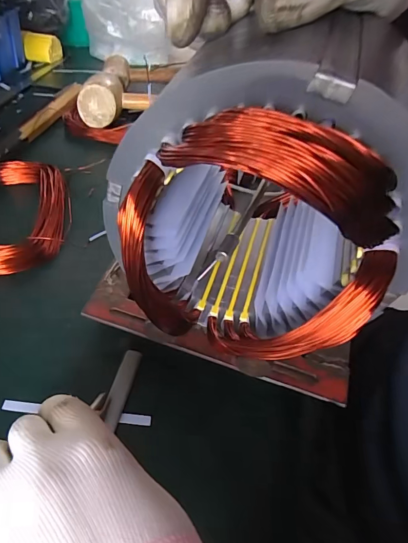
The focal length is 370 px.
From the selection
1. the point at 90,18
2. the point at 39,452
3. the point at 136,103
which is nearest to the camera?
the point at 39,452

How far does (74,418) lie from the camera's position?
15.1cm

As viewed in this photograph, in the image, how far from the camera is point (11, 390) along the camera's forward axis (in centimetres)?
24.1

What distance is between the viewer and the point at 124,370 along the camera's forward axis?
10.58 inches

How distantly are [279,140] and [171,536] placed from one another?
0.146 metres

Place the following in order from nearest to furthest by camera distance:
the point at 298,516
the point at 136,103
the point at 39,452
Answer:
1. the point at 39,452
2. the point at 298,516
3. the point at 136,103

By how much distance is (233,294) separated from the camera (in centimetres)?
24.0

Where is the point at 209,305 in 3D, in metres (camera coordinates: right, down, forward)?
(-0.001, 0.025, 0.238)

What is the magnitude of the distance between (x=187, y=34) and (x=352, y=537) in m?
0.401

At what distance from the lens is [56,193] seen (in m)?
0.408

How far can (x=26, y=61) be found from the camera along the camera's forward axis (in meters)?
0.695

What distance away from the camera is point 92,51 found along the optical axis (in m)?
0.753

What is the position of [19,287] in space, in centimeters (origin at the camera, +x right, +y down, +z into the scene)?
(-17.8, 1.7, 31.9)

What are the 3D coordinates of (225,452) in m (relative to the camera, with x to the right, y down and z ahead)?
(0.019, 0.202, 0.385)

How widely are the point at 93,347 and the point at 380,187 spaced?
0.222m

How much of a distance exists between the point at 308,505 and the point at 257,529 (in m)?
0.054

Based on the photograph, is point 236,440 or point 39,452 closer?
point 39,452

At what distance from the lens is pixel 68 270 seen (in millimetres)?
346

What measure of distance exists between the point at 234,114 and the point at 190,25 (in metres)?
0.067

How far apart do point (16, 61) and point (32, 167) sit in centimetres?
38.7

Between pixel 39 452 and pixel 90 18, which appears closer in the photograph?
pixel 39 452

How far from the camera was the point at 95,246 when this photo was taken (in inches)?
14.67
